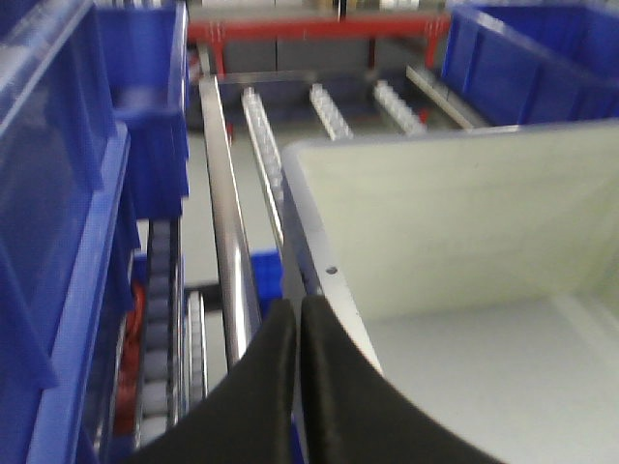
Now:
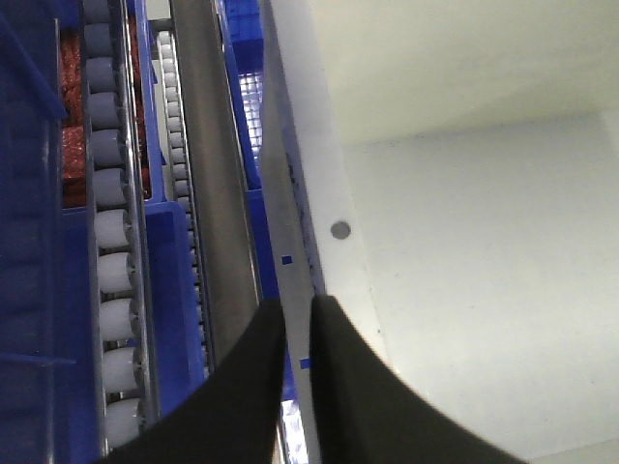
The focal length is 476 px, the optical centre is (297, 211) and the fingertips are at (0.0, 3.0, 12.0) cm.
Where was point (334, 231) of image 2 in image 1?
[327, 271]
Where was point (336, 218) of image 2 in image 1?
[328, 265]
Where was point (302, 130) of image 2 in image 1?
[308, 229]
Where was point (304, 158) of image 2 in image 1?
[310, 243]
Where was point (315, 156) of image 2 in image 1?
[316, 240]
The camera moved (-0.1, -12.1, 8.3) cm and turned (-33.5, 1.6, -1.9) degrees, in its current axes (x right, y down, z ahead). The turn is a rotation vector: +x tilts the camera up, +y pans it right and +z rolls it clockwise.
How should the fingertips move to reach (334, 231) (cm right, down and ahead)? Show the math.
Same point in image 1: (327, 271)
Lens distortion: small
With the camera's turn undone = (327, 271) rotated by (33.5, -1.6, 1.9) degrees = (319, -23)
Shift in y = -23 - 231 = -254 px
Pixels from centre = -23 - 211 = -234 px
Depth = (focal length * move down - pixels from centre * move ahead) / shift = (476 * (-12.1) - (-234) * 8.3) / (-254) = (-5759.6 - (-1942.2)) / (-254) = -3817.4 / (-254) = 15.0 cm
Right of the camera = (x - centre x) * depth / focal length = (334 - 297) * 15.0 / 476 = 1.2 cm
Down from the camera = (y - centre y) * depth / focal length = (231 - 211) * 15.0 / 476 = 0.6 cm
From the fingertips = (right, down, depth) - fingertips = (1.2, 0.6, 15.0) - (0.0, 3.0, 12.0) = (1.2, -2.4, 3.0) cm
Would the fingertips close on that exact spot? no
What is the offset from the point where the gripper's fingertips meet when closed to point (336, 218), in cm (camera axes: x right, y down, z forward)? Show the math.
Same point in image 1: (328, 265)
Lens distortion: small
With the camera's turn undone = (328, 265) rotated by (33.5, -1.6, 1.9) degrees = (320, -31)
Shift in y = -31 - 218 = -249 px
Pixels from centre = -31 - 211 = -242 px
Depth = (focal length * move down - pixels from centre * move ahead) / shift = (476 * (-12.1) - (-242) * 8.3) / (-249) = (-5759.6 - (-2008.6)) / (-249) = -3751 / (-249) = 15.1 cm
Right of the camera = (x - centre x) * depth / focal length = (336 - 297) * 15.1 / 476 = 1.2 cm
Down from the camera = (y - centre y) * depth / focal length = (218 - 211) * 15.1 / 476 = 0.2 cm
From the fingertips = (right, down, depth) - fingertips = (1.2, 0.2, 15.1) - (0.0, 3.0, 12.0) = (1.2, -2.8, 3.1) cm
Would the fingertips close on that exact spot? no
